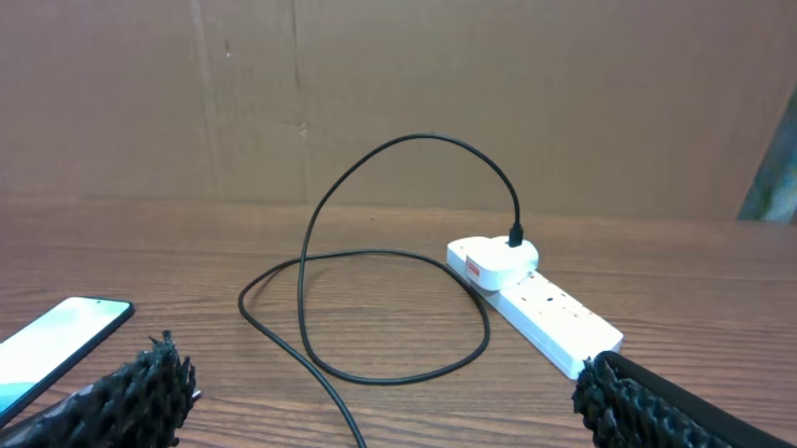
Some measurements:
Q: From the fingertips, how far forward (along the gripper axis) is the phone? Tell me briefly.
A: 188 millimetres or so.
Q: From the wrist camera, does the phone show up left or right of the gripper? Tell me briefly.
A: My answer: left.
